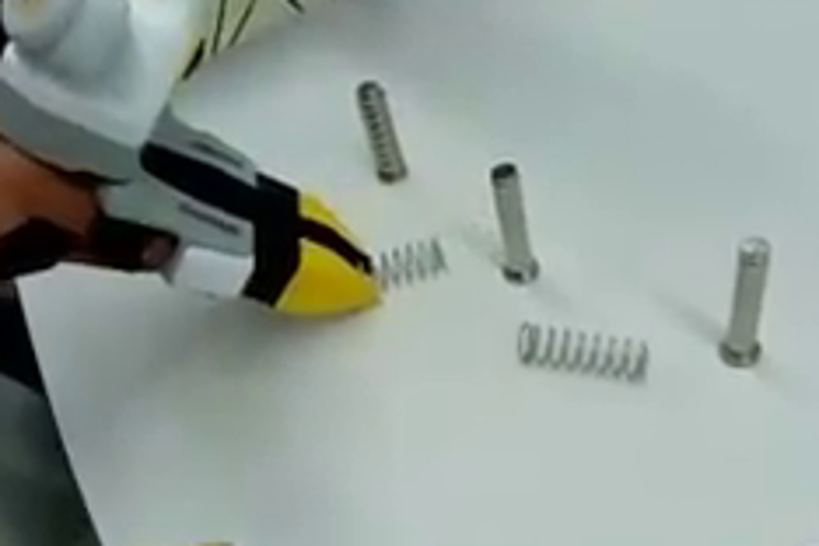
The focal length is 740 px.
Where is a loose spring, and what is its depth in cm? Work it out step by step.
Pixel: (586, 355)
Edges: (515, 340), (646, 363)
Apparent span = √((646 − 515)² + (363 − 340)²) = 133 px
Actual span ≈ 5.5 cm
Depth = focal length × actual span ÷ apparent span = 740 × 5.5 ÷ 133 = 30.6 cm
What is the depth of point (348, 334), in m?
0.323
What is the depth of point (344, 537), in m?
0.250
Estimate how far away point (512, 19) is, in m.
0.534
